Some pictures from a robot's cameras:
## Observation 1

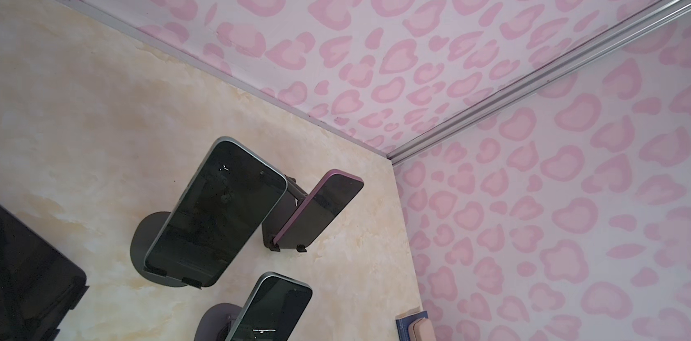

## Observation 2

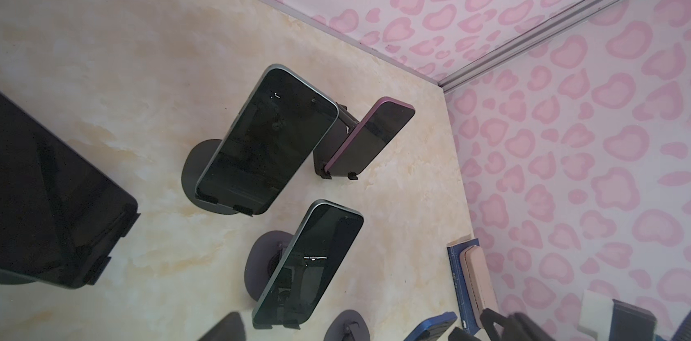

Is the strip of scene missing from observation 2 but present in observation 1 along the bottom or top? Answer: Top.
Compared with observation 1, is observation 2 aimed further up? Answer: No.
